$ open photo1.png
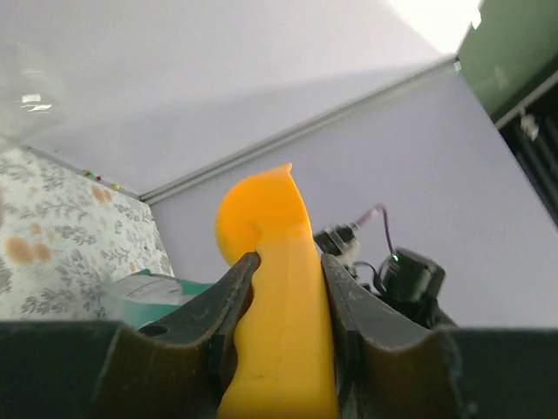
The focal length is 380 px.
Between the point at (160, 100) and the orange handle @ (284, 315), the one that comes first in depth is the orange handle @ (284, 315).
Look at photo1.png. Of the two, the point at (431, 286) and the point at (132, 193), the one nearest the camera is the point at (431, 286).
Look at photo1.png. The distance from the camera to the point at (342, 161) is 101.3 cm.
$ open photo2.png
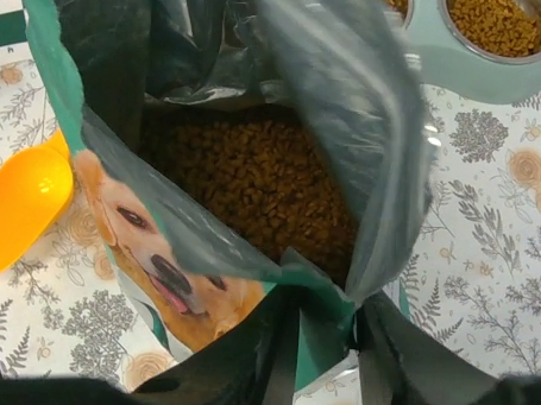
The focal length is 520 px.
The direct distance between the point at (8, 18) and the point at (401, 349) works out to 58.0 cm.
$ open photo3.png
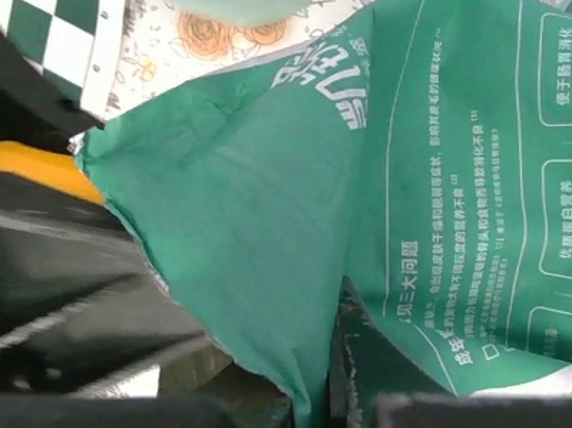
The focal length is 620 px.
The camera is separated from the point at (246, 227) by 10.2 cm.
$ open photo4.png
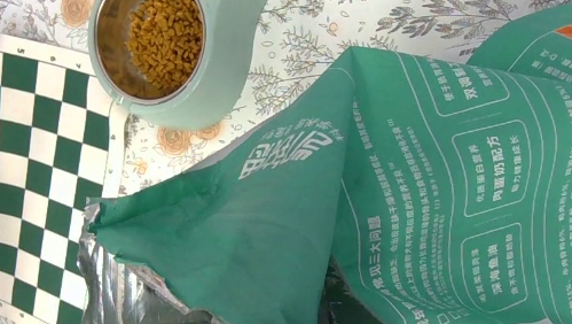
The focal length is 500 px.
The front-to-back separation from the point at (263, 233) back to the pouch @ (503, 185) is 6.6 cm.
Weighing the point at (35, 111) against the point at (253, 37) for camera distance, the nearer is the point at (253, 37).
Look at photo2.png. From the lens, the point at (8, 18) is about 55.3 cm away.
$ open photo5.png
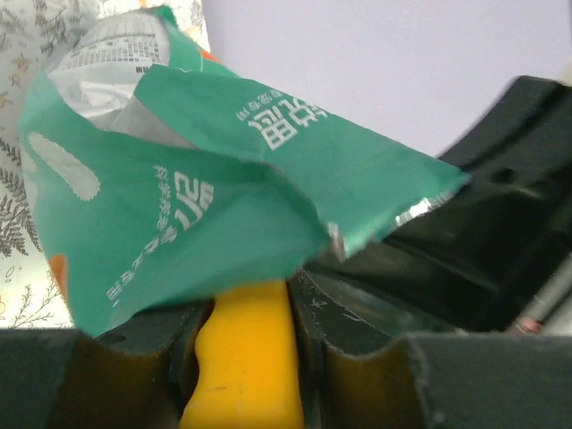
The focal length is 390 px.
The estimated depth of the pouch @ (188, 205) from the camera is 13.4 cm.
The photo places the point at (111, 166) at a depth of 15.7 cm.
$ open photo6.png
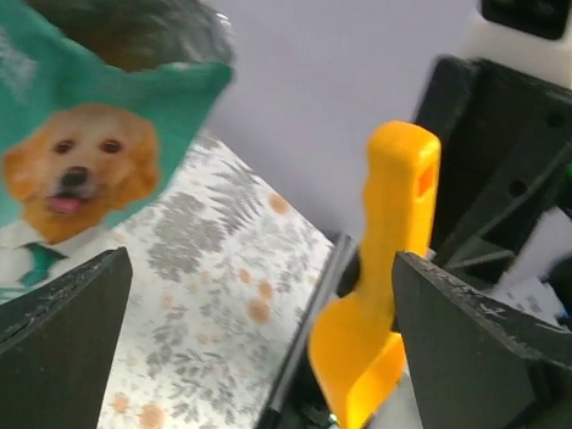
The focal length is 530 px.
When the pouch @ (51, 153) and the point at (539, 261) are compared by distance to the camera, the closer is the pouch @ (51, 153).
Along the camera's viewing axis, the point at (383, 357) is 26.2 cm out.
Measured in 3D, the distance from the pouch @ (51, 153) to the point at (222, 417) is 40.8 cm.
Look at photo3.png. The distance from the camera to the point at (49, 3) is 43.0 cm.
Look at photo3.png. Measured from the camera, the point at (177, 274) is 9.8 cm away.
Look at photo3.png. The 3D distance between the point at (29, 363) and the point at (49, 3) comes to 33.4 cm.
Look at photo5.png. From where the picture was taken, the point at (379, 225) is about 10.7 cm away.
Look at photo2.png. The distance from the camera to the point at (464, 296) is 46.6 cm.
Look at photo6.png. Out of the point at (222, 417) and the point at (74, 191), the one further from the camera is the point at (222, 417).
